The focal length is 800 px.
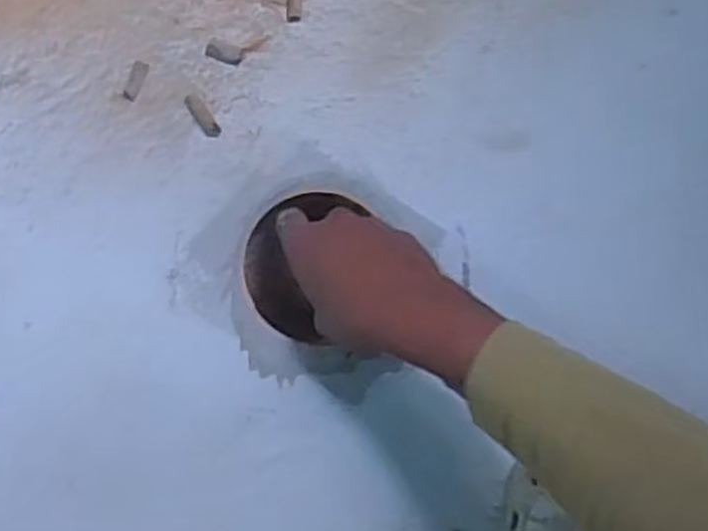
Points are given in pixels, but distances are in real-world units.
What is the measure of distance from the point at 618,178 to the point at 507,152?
0.262 ft

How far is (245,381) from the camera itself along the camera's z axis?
0.521 meters

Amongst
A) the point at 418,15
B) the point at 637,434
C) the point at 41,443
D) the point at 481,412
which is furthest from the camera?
the point at 418,15

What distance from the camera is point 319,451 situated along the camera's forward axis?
1.741 ft

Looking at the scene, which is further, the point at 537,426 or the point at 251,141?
the point at 251,141

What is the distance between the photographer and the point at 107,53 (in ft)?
1.683

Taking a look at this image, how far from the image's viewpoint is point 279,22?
537 millimetres

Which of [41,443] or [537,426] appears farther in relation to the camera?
[41,443]

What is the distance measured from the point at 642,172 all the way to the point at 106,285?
1.229 ft

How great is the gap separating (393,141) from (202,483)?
259mm

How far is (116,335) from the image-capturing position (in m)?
0.508

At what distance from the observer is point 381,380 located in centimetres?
54.2

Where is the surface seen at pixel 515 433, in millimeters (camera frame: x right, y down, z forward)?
(77, 81, 403)

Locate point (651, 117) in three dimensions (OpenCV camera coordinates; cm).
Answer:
(20.6, -10.4, 57.9)

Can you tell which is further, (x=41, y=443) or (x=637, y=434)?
(x=41, y=443)

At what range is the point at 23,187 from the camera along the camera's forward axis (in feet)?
1.632

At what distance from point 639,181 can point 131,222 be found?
349 millimetres

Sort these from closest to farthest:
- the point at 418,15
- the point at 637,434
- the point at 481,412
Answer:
the point at 637,434, the point at 481,412, the point at 418,15

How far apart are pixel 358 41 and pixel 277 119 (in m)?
0.080

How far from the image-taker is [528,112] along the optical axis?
567 millimetres

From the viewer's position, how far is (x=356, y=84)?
0.546 meters

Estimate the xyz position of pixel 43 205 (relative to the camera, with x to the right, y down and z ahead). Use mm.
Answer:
(-201, -38, 499)

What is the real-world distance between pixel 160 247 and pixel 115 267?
3.2cm
